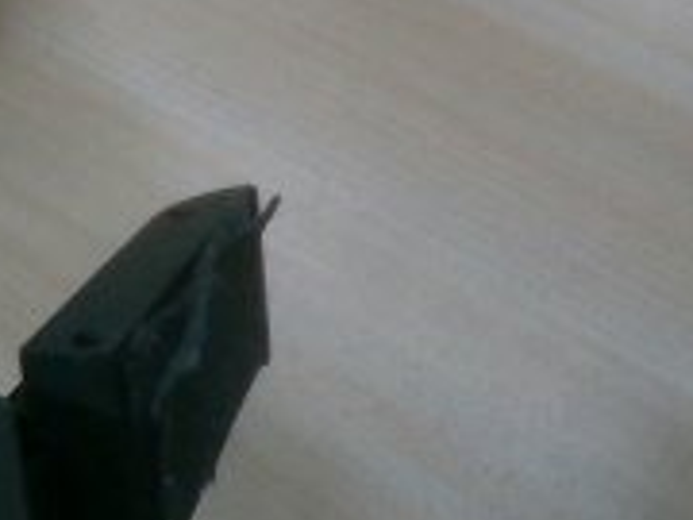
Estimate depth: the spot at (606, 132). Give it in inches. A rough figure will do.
approx. 6 inches
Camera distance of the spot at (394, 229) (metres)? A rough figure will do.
approx. 0.14 metres
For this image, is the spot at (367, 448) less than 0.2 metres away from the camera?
yes
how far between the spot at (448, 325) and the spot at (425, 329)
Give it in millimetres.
approx. 4 millimetres
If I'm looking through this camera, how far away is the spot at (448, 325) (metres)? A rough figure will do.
approx. 0.13 metres
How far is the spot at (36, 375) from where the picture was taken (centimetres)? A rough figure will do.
approx. 7 centimetres
